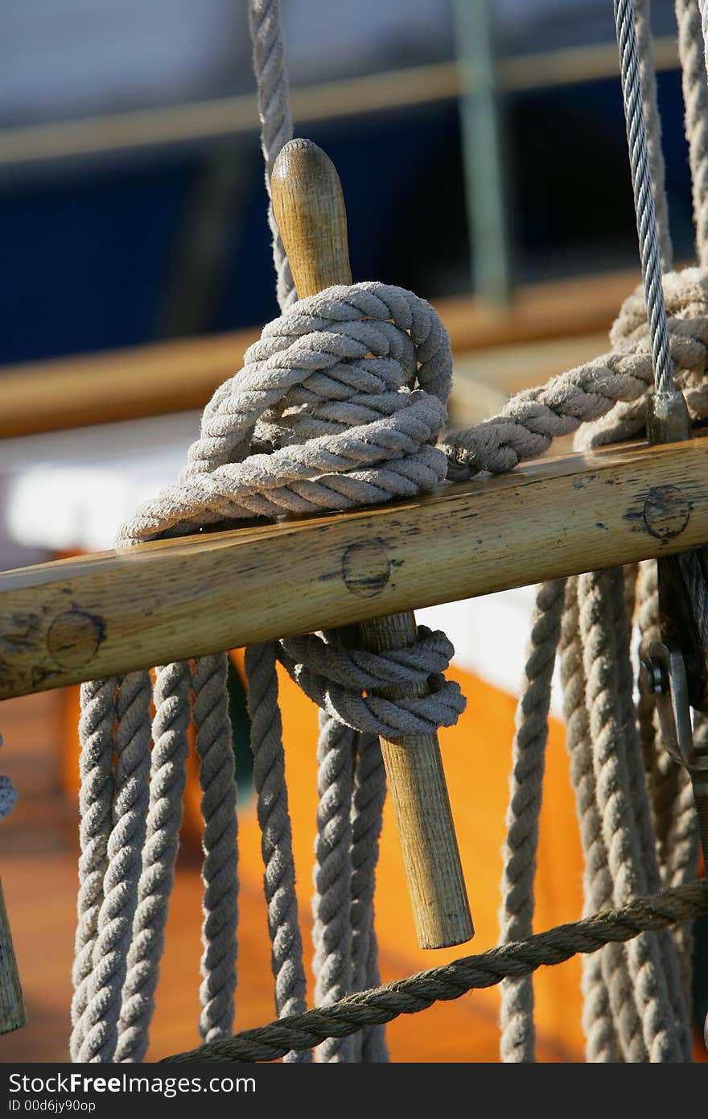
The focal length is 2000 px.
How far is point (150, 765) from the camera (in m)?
1.031
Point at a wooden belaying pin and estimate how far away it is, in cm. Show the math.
Pixel: (405, 755)
Edges: (293, 140), (444, 946)
Size in pixels = sqrt((444 - 293)^2 + (946 - 140)^2) = 820 px
Physical size: about 39.3 cm
Depth = focal length * physical size / size in pixels = 2000 * 39.3 / 820 = 95.9 cm
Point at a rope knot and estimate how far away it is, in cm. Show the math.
Pixel: (319, 415)
Edges: (129, 541), (444, 330)
Size in pixels = sqrt((444 - 129)^2 + (541 - 330)^2) = 379 px
Physical size: about 17.8 cm
Depth = focal length * physical size / size in pixels = 2000 * 17.8 / 379 = 93.9 cm
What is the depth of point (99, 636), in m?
0.876
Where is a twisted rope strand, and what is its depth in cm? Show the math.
Pixel: (461, 976)
Edges: (166, 1061), (707, 895)
Size in pixels = sqrt((707 - 166)^2 + (1061 - 895)^2) = 566 px
Physical size: about 29.1 cm
Depth = focal length * physical size / size in pixels = 2000 * 29.1 / 566 = 102.8 cm
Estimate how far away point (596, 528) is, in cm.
94.6
